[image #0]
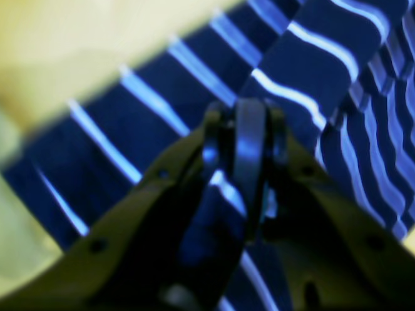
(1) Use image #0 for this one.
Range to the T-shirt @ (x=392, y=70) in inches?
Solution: approximately 10.0 inches
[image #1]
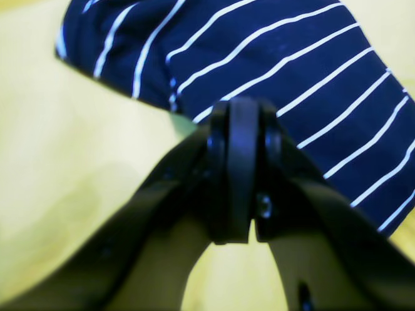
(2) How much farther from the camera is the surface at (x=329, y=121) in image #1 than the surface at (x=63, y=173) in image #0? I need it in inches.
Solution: 4.2 inches
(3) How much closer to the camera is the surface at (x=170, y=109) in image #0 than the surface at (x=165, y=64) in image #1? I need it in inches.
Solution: 2.6 inches
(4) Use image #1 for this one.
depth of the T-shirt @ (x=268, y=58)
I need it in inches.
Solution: approximately 11.0 inches
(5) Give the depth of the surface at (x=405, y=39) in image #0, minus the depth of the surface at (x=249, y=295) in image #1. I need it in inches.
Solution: 1.5 inches
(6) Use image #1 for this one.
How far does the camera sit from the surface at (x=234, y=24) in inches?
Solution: approximately 11.0 inches
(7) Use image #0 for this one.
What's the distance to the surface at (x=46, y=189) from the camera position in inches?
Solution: approximately 6.8 inches
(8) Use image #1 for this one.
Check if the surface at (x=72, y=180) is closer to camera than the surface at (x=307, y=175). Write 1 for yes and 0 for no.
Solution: 0
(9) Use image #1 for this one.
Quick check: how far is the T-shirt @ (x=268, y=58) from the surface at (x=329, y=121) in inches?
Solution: approximately 2.9 inches
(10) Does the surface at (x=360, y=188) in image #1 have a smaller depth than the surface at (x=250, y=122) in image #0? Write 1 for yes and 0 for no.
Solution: 0
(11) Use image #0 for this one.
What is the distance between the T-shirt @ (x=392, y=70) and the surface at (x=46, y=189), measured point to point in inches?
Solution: approximately 9.9 inches
